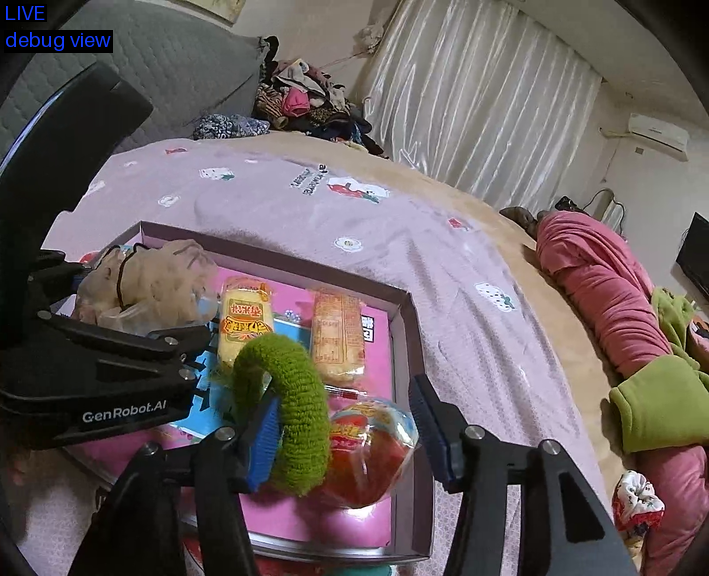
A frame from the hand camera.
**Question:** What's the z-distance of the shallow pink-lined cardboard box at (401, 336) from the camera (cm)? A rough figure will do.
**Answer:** ~24 centimetres

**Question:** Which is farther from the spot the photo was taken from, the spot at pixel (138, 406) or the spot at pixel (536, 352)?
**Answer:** the spot at pixel (536, 352)

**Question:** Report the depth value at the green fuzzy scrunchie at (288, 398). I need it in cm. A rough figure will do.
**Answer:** ~10 centimetres

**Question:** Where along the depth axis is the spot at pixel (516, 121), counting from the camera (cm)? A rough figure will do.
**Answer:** ~171 centimetres

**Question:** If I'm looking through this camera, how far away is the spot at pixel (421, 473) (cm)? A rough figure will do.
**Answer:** ~14 centimetres

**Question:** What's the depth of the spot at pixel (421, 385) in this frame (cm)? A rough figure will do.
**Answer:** ~10 centimetres

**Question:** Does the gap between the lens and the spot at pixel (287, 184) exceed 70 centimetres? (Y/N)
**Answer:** N

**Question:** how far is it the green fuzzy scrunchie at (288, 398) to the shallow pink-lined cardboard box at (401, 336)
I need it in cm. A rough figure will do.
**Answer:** ~16 centimetres

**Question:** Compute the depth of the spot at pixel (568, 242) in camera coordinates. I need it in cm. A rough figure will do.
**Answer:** ~53 centimetres

